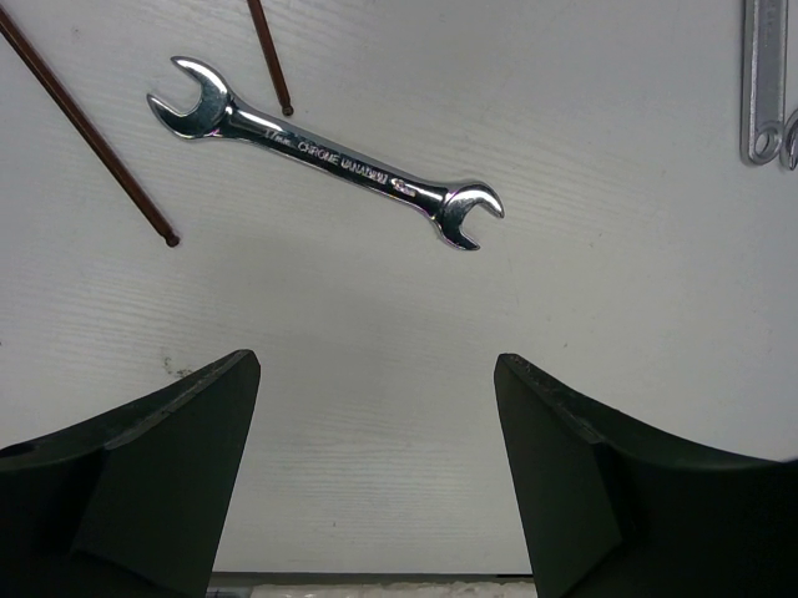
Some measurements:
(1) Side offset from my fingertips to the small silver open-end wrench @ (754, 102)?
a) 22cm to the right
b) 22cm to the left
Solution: a
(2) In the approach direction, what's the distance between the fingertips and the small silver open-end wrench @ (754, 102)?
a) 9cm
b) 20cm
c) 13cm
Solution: b
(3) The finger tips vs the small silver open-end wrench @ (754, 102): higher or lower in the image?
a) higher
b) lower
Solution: b
